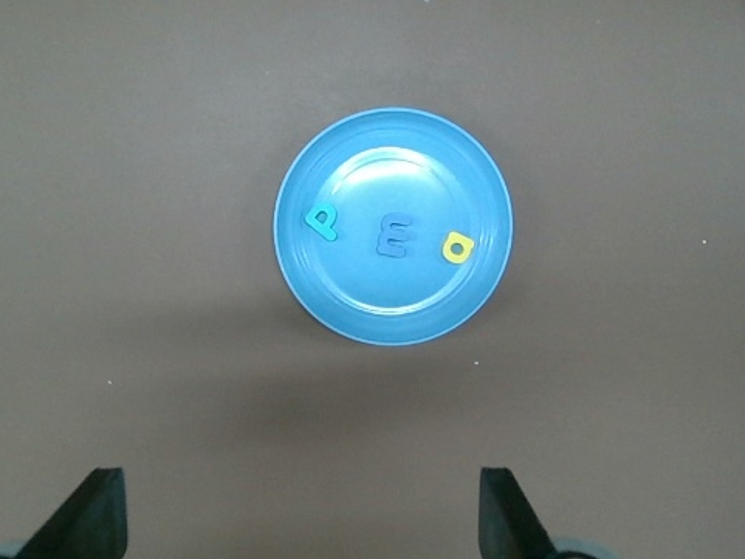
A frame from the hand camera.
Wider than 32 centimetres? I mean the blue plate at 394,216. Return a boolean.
False

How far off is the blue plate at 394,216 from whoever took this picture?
51.2 centimetres

